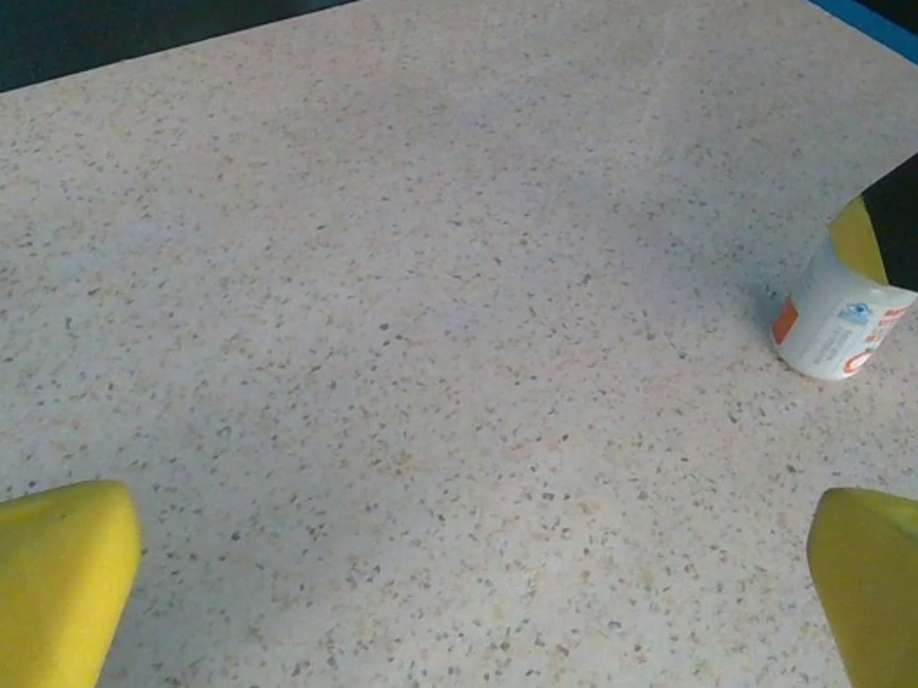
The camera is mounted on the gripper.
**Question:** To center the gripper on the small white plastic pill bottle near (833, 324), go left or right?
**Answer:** Right, as far as I can tell.

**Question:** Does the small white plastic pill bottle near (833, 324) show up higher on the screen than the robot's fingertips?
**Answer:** Yes.

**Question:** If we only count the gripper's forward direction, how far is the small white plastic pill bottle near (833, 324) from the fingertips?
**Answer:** Roughly 0.197 m.

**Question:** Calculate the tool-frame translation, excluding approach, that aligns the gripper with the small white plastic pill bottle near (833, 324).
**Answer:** The gripper should go 0.163 m right and 0.086 m down.

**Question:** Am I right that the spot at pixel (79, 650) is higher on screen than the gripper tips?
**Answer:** No.

